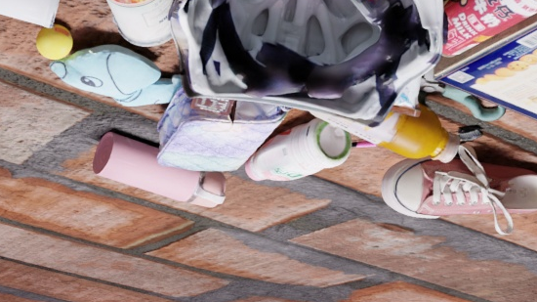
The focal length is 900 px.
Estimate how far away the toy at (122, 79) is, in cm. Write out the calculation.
Edges: (52, 61), (169, 101)
Actual size across the view: about 14.8 cm
Size in pixels = sqrt((169 - 52)^2 + (101 - 61)^2) = 124 px
Distance = focal length * actual size / size in pixels = 900 * 14.8 / 124 = 107.4 cm
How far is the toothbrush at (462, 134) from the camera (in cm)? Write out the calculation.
Edges: (351, 145), (483, 132)
Actual size across the view: about 17.8 cm
Size in pixels = sqrt((483 - 351)^2 + (145 - 132)^2) = 133 px
Distance = focal length * actual size / size in pixels = 900 * 17.8 / 133 = 120.5 cm
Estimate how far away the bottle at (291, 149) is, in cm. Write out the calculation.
Edges: (244, 170), (350, 134)
Actual size across the view: about 15.2 cm
Size in pixels = sqrt((350 - 244)^2 + (170 - 134)^2) = 112 px
Distance = focal length * actual size / size in pixels = 900 * 15.2 / 112 = 122.1 cm
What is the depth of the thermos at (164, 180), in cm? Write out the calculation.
Edges: (95, 151), (225, 194)
Actual size across the view: about 20.4 cm
Size in pixels = sqrt((225 - 95)^2 + (194 - 151)^2) = 137 px
Distance = focal length * actual size / size in pixels = 900 * 20.4 / 137 = 134.0 cm
